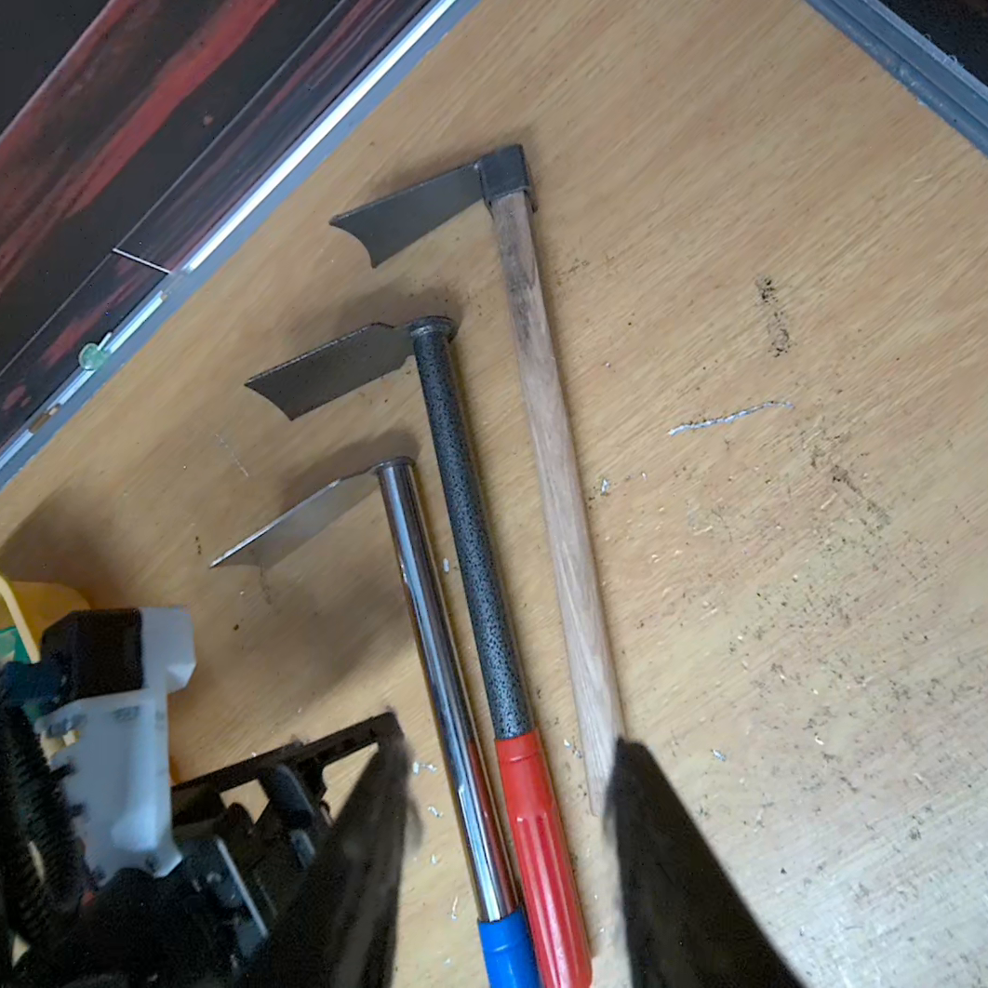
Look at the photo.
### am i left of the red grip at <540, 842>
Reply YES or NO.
YES

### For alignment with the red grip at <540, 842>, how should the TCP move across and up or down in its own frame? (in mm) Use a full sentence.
The sideways and vertical offset from the gripper's axis to the red grip at <540, 842> is 23 mm right and 239 mm down.

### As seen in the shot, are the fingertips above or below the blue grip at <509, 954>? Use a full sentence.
In the shot, the fingertips are above the blue grip at <509, 954>.

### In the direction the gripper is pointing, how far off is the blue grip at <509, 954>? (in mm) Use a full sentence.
Along the tool axis, the blue grip at <509, 954> sits beyond the tool tip by 110 mm.

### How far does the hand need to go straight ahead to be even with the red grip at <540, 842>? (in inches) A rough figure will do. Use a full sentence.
The forward distance from the fingertips along the gripper's axis to the red grip at <540, 842> is 5 in.

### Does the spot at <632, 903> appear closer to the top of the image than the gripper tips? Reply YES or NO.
NO.

